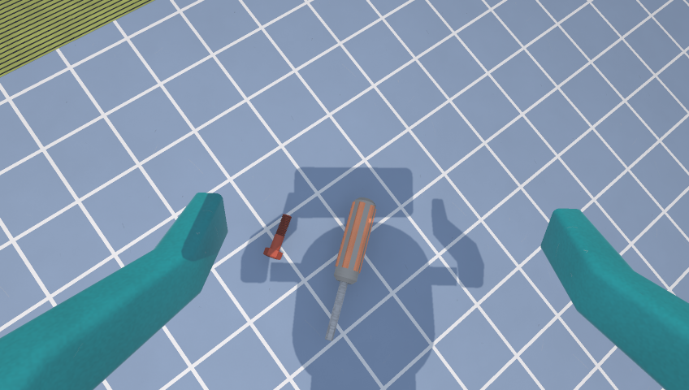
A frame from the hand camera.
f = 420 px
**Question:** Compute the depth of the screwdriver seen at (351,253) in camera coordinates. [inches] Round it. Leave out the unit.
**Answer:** 13

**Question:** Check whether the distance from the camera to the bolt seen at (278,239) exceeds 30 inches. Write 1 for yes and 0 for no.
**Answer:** 0

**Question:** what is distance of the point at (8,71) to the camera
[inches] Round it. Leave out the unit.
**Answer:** 48

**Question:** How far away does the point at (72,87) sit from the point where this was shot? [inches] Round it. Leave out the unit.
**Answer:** 13

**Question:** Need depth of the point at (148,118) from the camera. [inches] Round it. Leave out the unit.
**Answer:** 13

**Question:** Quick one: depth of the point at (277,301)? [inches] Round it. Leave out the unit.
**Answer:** 13

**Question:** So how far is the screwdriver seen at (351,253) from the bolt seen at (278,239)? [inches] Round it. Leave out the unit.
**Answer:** 2

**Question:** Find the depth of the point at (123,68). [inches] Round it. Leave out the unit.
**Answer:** 14

